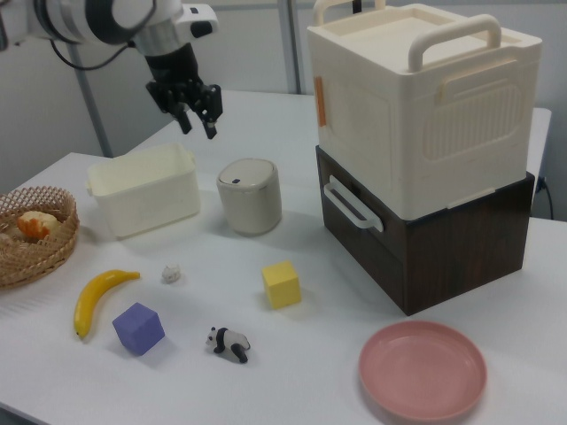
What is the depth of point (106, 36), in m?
0.70
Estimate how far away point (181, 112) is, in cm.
94.6
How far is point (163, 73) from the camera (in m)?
0.83
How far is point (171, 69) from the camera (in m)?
0.83
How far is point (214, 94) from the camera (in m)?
0.86
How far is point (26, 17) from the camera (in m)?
0.71
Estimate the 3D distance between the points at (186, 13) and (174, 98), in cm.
15.0
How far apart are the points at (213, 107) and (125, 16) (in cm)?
21.9
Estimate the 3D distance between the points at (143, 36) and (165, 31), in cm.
3.4
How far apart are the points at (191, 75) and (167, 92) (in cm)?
6.1
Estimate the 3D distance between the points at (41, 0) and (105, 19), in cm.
10.1
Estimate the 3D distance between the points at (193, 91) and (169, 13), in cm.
13.3
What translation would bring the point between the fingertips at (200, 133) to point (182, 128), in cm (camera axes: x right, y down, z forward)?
-3.1, -0.7, -0.3
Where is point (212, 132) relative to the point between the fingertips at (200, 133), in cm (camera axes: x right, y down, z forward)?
2.4, 0.3, -3.0
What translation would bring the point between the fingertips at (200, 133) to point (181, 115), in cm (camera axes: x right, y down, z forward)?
-3.2, -2.9, -1.3
